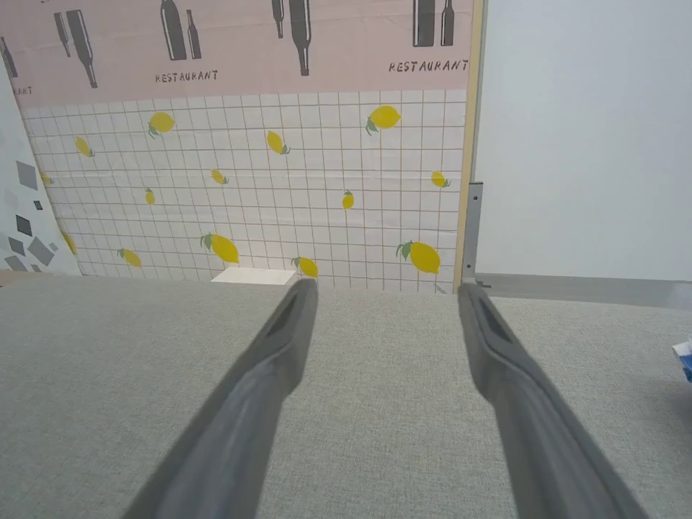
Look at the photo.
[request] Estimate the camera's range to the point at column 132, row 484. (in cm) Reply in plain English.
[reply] By my estimate, the point at column 132, row 484 is 23.5 centimetres from the camera.
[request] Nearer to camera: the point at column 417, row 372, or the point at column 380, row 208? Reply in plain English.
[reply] Between the point at column 417, row 372 and the point at column 380, row 208, the lens is nearest to the point at column 417, row 372.
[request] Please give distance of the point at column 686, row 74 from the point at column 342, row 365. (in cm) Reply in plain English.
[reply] Between the point at column 686, row 74 and the point at column 342, row 365, the distance is 105.1 centimetres.
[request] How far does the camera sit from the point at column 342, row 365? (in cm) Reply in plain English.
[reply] The depth at the point at column 342, row 365 is 32.5 centimetres.
